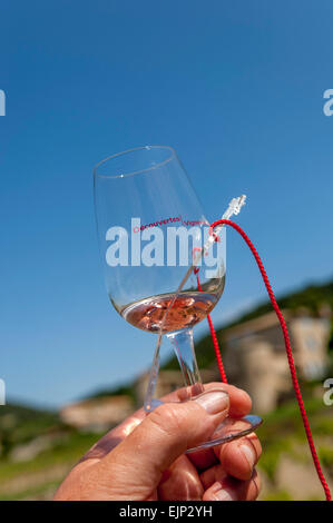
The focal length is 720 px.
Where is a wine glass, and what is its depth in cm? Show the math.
Pixel: (160, 259)
Opposite edges: (127, 150), (214, 444)
Apparent size = sqrt((214 - 127)^2 + (444 - 150)^2) = 307 px
Physical size ≈ 15.0 cm
Distance = focal length * physical size / apparent size = 720 * 15.0 / 307 = 35.2 cm
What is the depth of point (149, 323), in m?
0.355
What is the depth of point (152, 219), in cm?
34.8
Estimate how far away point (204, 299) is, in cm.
35.6
